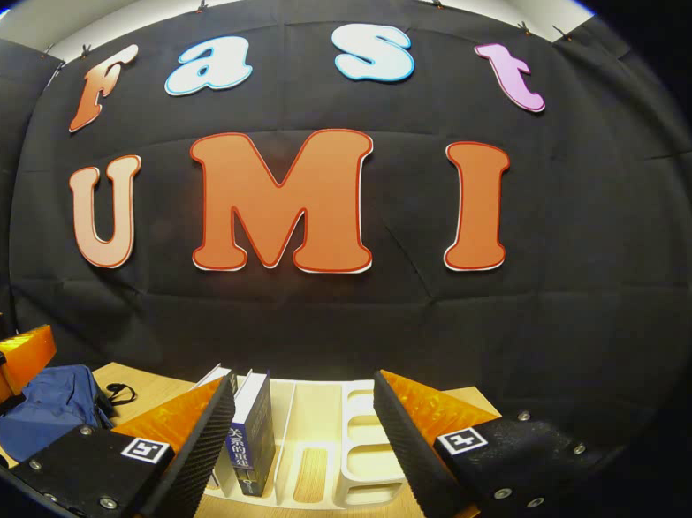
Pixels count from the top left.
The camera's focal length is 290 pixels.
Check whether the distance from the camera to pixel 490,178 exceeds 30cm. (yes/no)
yes
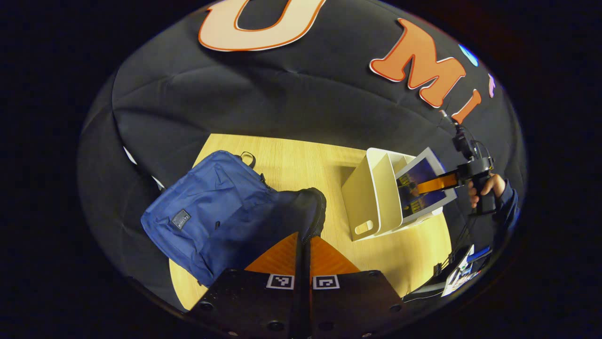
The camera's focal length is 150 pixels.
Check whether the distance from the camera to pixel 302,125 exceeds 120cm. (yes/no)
no
